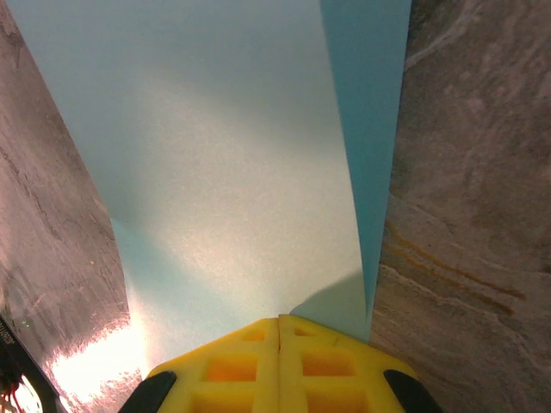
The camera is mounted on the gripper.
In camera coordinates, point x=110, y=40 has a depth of 0.107 metres.
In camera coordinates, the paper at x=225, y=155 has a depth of 0.088 metres.
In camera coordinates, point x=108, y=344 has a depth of 0.181 metres.
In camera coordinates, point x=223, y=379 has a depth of 0.073 metres.
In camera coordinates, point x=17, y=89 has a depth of 0.169 metres.
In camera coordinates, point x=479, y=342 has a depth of 0.063 metres.
